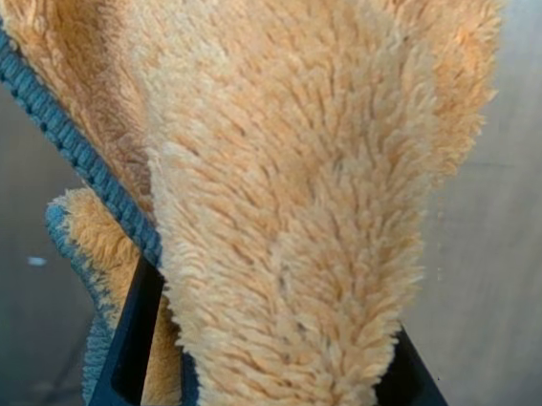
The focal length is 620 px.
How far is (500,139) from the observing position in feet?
1.44

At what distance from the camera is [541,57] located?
0.42 m

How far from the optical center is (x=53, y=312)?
0.47 m

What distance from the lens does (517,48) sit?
41.6cm

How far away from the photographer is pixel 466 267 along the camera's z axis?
479 mm

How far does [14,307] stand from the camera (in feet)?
1.53

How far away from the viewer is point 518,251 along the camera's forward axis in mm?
478

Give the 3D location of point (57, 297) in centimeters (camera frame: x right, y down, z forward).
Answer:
(-16.8, 7.4, 46.6)

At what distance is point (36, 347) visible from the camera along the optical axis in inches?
19.01

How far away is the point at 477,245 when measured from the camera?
0.47 metres
